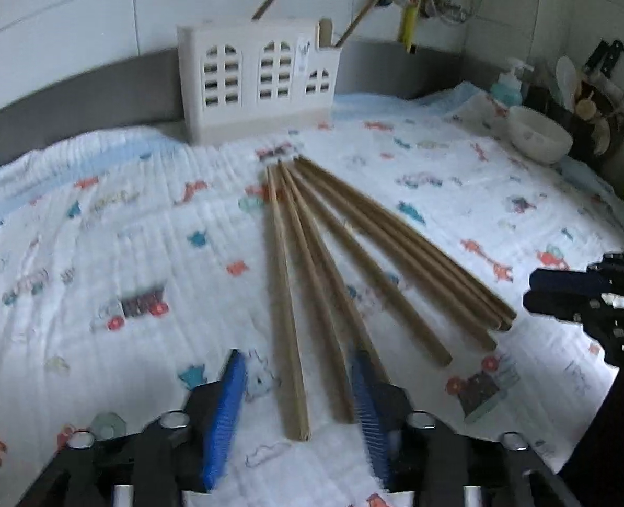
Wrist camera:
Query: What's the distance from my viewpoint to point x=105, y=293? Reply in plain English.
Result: It's about 182 mm away.
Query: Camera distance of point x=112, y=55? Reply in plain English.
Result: 292 mm, roughly.
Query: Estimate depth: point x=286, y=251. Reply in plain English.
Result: The depth is 223 mm.
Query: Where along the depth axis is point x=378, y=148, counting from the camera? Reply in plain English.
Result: I'd say 363 mm.
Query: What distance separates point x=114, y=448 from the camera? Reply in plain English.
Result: The camera is 62 mm from point x=114, y=448.
